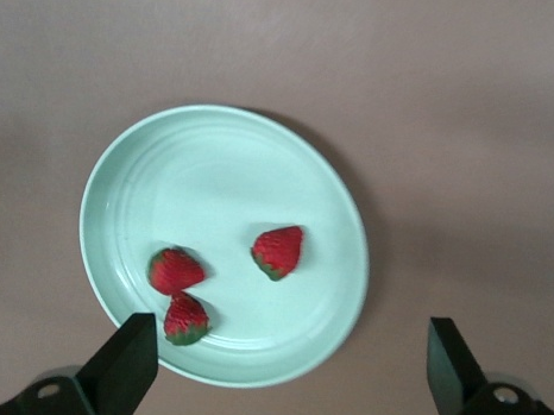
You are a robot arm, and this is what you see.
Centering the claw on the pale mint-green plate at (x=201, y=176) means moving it 7.3 cm to the left and 4.4 cm up.
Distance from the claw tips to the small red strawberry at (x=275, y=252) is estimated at 13.0 cm.
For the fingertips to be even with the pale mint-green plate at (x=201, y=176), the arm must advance 15.7 cm.
